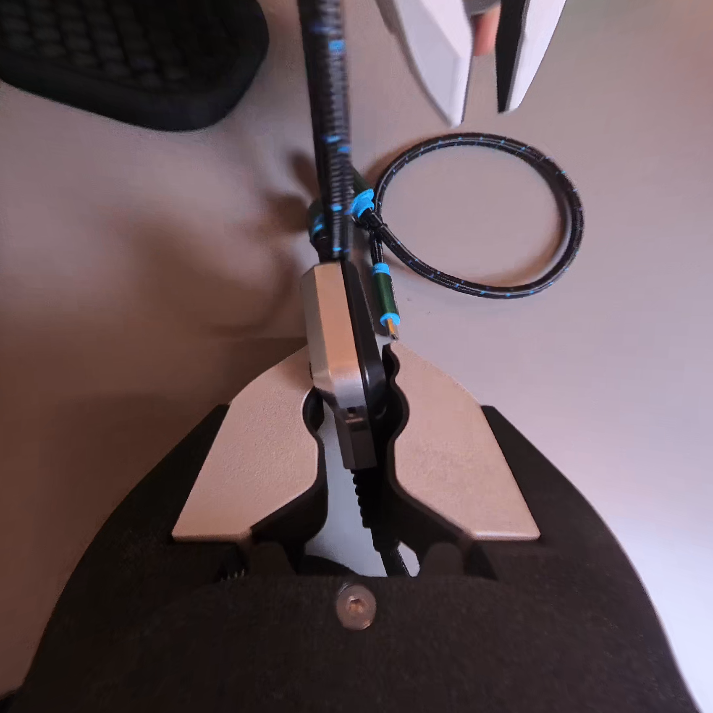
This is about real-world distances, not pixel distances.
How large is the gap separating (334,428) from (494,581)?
0.131m

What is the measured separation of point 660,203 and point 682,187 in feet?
0.070

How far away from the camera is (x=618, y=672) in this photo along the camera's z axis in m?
0.043

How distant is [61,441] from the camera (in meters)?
0.171

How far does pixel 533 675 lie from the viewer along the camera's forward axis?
0.136 ft

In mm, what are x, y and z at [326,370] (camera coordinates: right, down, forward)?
(-8, 4, 86)

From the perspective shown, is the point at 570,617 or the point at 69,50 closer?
the point at 570,617

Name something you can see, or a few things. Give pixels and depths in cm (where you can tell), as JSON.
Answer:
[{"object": "thick braided cable", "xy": [328, 97]}, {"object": "loose green plug", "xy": [385, 302], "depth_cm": 17.9}]

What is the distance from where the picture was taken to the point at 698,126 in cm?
24.1

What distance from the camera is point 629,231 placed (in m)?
0.217

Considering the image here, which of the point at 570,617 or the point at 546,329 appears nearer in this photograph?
the point at 570,617

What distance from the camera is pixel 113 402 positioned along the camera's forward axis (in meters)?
0.177

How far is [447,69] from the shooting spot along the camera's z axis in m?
0.118

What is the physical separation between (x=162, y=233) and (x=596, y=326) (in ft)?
0.862

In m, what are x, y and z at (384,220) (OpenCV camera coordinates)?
(0.017, -0.084, 0.213)

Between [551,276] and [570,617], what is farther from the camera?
[551,276]

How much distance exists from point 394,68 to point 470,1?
0.383 feet

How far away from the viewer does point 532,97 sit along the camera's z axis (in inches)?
9.59
